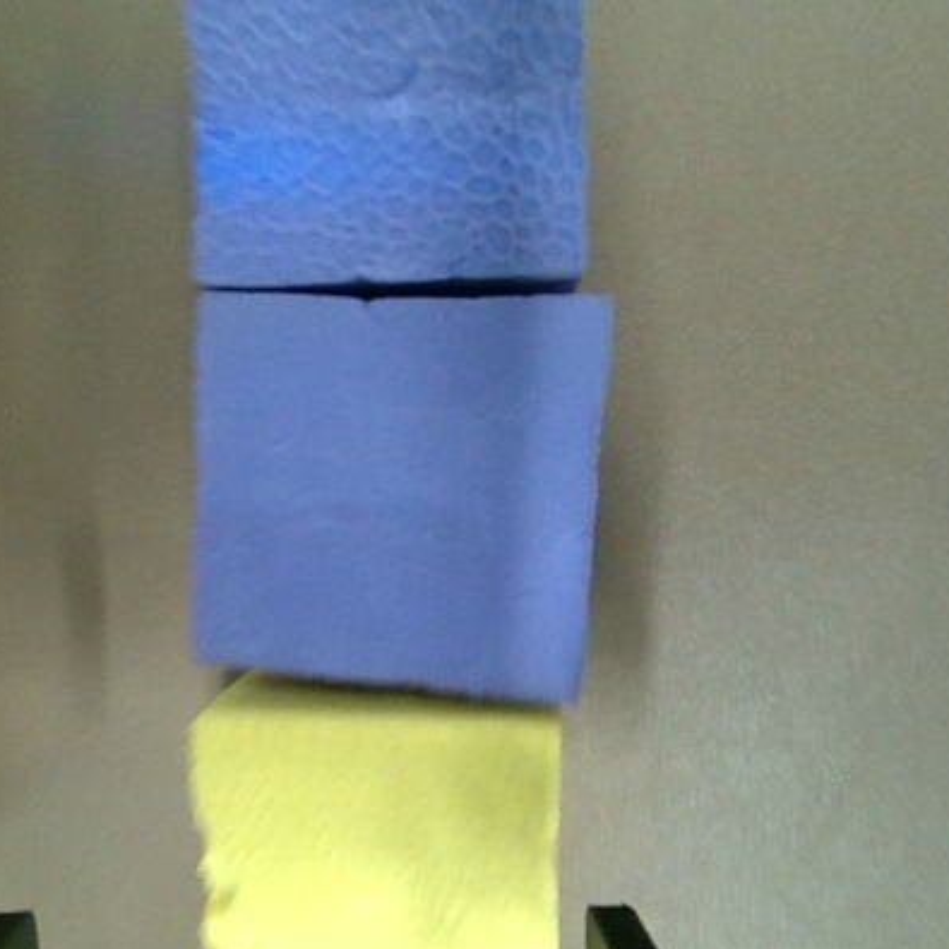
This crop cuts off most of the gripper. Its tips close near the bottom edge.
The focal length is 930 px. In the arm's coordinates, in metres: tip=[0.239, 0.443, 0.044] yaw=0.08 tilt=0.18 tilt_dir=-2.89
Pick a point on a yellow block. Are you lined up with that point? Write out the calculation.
Yellow block: pixel (378, 827)
Spot straight below the gripper: (314, 918)
Gap right in the picture ~ 0.014 m
Gap up in the picture ~ 0.024 m
Picture right, in the arm's axes = (cos(yaw), sin(yaw)) = (cos(0.08), sin(0.08)) = (0.997, 0.080)
Picture up, in the arm's axes = (-sin(yaw), cos(yaw)) = (-0.080, 0.997)
Move = gap right * picture right + gap up * picture up = 0.014 * (0.997, 0.080) + 0.024 * (-0.080, 0.997) = (0.012, 0.025) m
Target = tip + move = (0.239, 0.443) + (0.012, 0.025) = (0.251, 0.468) m
Length of the move = sqrt(0.012**2 + 0.025**2) = 0.028 m
Lined up (within 0.02 m)? 0.028 >= 0.02, so no
